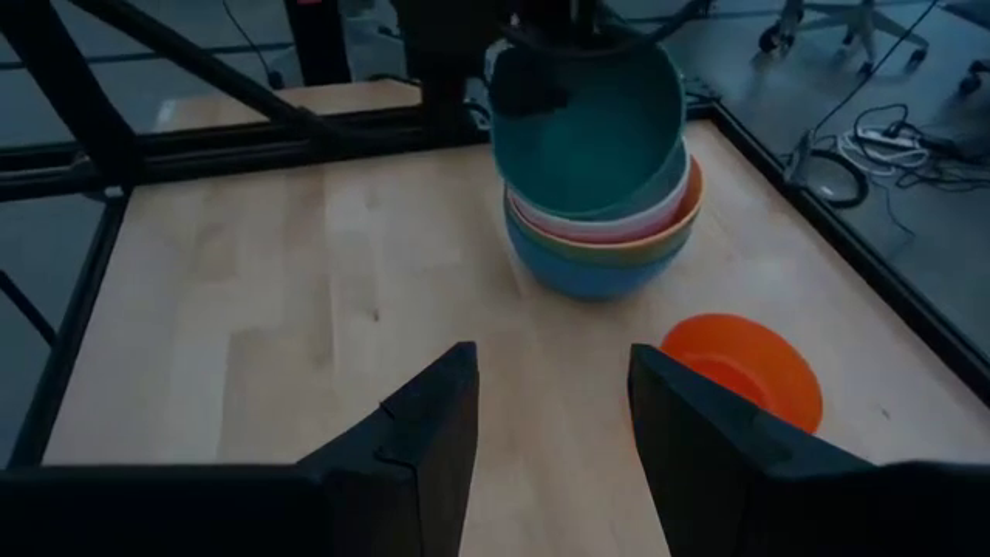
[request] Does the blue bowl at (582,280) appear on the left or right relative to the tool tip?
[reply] Right!
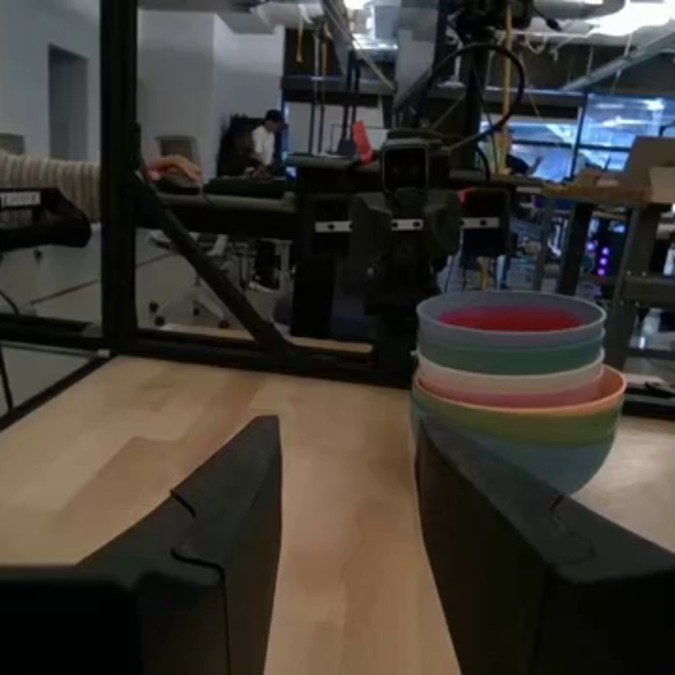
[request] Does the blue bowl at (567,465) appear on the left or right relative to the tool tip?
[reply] Right!
